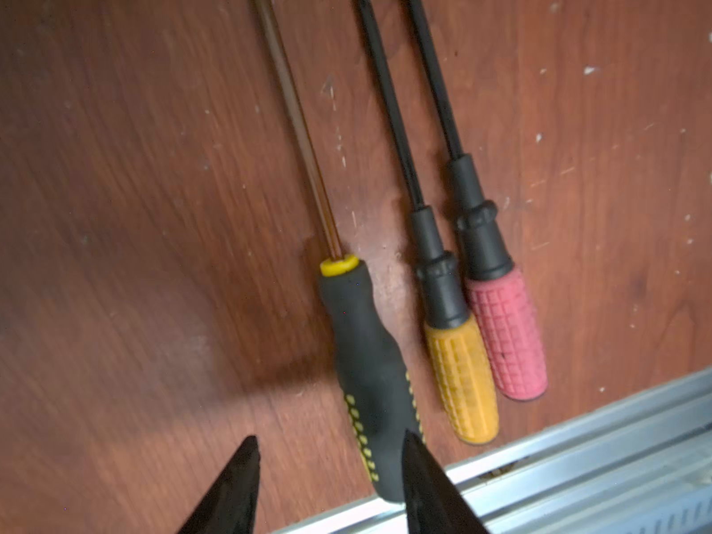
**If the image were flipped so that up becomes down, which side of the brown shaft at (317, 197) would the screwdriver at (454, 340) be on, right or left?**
right

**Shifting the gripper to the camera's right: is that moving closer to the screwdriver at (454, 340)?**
yes

